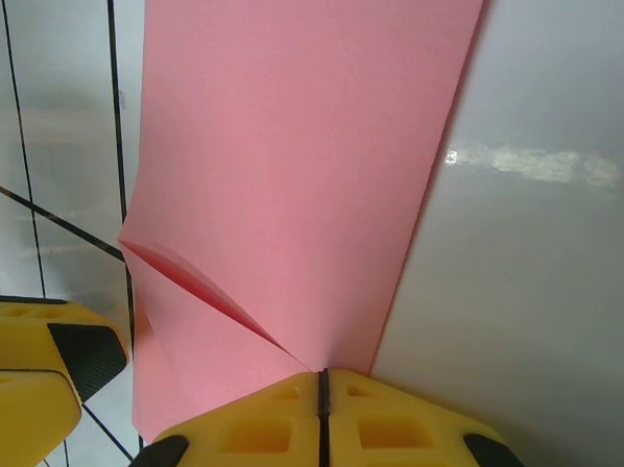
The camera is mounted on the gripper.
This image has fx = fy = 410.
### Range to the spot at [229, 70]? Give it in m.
0.098 meters

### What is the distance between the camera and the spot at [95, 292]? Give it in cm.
17.7 centimeters

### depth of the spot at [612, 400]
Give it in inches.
2.3 inches

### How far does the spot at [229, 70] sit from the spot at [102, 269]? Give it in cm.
10.9 centimeters

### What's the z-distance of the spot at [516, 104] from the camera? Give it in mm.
60 millimeters

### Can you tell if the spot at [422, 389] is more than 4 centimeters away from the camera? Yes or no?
Yes

